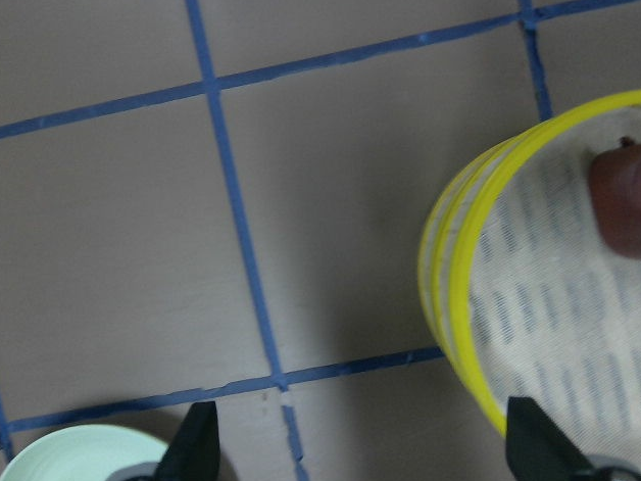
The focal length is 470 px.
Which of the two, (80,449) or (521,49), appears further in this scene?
(80,449)

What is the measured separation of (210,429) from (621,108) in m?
0.253

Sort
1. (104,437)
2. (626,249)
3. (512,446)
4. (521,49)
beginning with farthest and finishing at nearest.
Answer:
(104,437), (521,49), (626,249), (512,446)

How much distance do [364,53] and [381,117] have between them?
0.165 ft

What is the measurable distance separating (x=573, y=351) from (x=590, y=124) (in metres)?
0.130

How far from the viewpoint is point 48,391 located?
393mm

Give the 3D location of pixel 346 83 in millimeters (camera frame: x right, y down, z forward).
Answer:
(20, -121, 365)

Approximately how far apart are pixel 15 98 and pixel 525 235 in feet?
1.298

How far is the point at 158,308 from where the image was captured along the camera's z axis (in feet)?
1.256

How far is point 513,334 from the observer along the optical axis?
0.906 feet

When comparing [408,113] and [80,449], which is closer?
[408,113]

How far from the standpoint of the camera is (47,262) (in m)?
0.386

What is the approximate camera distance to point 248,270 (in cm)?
37.7

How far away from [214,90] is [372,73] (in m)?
0.123

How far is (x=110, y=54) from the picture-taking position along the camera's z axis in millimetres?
375

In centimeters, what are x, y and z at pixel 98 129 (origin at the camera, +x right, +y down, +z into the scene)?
(-17.7, -8.9, 37.9)

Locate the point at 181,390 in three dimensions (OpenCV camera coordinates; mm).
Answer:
(-113, 122, 385)

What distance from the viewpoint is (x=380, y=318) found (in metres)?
0.372

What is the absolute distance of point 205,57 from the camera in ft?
1.215

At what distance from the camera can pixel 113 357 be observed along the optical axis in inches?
15.25

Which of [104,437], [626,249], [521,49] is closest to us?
[626,249]

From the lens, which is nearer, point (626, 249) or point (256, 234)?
point (626, 249)
